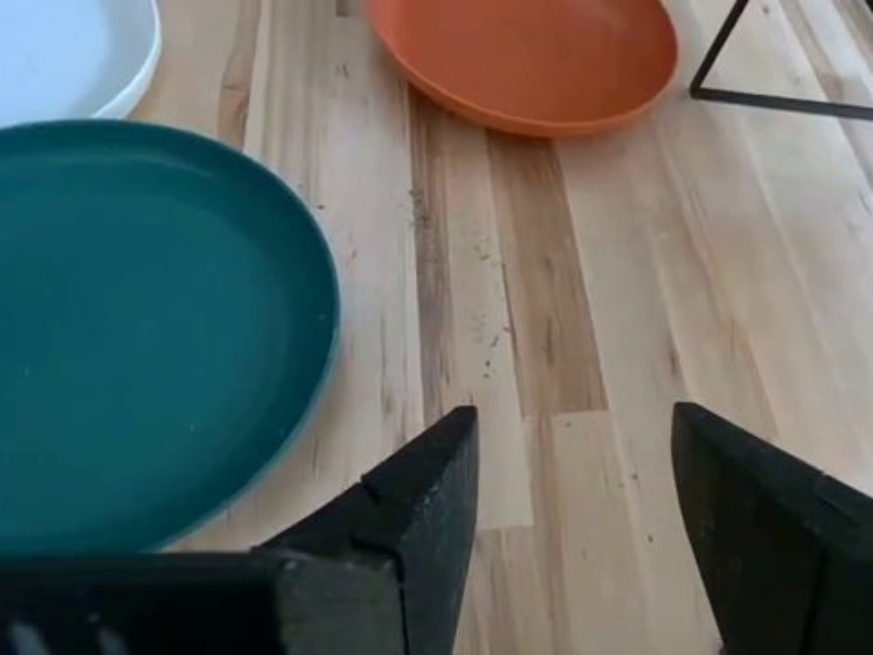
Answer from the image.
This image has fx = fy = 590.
<question>Where's the teal plate @ x=133, y=275 relative to the claw, left or right?</question>
<answer>left</answer>
<question>Along the approach vector, what's the offset from the TCP to the teal plate @ x=133, y=275? Report lengths in mm.</question>
<answer>153</answer>
